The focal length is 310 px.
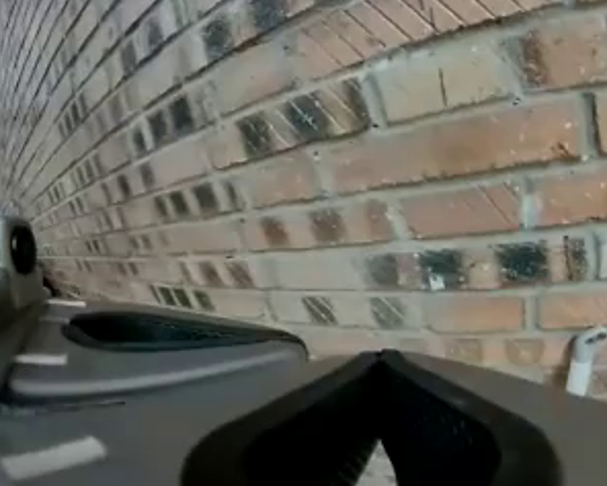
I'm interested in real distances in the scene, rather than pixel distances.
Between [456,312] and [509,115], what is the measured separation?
21.4cm

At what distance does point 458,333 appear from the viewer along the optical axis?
0.321 metres

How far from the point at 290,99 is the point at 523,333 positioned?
352 mm

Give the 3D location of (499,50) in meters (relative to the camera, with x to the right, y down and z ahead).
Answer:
(0.143, -0.148, 0.176)

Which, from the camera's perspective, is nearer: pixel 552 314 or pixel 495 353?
pixel 552 314

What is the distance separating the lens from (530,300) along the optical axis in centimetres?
25.5

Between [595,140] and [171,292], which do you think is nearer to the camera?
[595,140]

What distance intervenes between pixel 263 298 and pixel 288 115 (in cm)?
27.7

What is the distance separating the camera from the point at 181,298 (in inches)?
25.13

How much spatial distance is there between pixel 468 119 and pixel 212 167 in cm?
32.1

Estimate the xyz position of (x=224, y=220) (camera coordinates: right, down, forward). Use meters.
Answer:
(-0.111, -0.030, 0.446)

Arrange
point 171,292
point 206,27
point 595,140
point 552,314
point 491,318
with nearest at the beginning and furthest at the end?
point 595,140 < point 552,314 < point 491,318 < point 206,27 < point 171,292

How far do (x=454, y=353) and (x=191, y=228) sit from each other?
1.378 feet

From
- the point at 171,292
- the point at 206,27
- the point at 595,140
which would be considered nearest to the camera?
the point at 595,140

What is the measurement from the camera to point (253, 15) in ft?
0.912

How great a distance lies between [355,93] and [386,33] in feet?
0.196

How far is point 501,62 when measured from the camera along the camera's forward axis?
17.9 centimetres

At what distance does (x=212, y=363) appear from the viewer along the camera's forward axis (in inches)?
4.26

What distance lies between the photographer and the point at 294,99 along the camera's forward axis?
0.296 metres

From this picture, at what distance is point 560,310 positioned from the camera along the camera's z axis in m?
0.240

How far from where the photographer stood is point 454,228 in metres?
0.267

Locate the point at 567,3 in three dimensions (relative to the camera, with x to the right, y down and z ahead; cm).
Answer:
(18.1, -17.4, 12.9)
